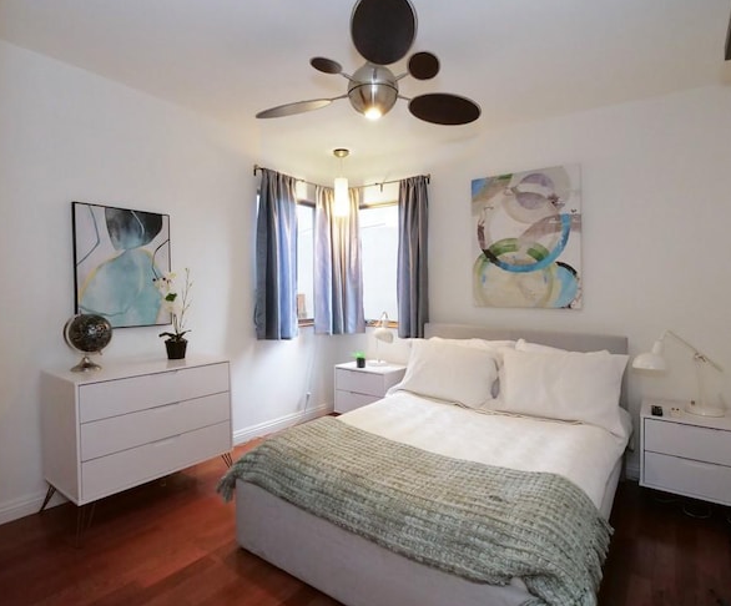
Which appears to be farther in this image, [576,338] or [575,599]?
[576,338]

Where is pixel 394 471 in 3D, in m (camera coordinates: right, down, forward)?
(0.12, 0.71, 1.77)

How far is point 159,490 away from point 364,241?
9.11ft

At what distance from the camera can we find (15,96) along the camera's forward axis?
228 cm

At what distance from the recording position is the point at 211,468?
3.05m

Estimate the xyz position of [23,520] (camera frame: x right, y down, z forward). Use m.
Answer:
(-1.91, 1.21, 2.34)

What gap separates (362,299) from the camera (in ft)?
13.8

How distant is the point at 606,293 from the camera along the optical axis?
2.95 meters

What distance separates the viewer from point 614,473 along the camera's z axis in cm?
221

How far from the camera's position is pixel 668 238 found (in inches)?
107

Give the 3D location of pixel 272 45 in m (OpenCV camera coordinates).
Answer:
(-0.49, -1.35, 2.18)

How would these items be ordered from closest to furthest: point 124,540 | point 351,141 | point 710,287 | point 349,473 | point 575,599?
point 575,599 → point 349,473 → point 124,540 → point 710,287 → point 351,141

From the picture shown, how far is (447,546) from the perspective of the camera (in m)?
1.42

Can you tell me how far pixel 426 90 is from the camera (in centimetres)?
264

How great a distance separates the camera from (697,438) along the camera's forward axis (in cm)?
231

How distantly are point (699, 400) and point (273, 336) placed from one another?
302 cm

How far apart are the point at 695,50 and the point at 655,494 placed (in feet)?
8.42

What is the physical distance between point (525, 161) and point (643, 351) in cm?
160

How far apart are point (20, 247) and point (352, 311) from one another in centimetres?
259

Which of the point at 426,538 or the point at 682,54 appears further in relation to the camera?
the point at 682,54

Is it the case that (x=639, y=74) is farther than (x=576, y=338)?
No

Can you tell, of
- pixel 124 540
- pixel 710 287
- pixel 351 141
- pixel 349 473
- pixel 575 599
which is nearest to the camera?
pixel 575 599

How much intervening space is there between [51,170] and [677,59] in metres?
3.58
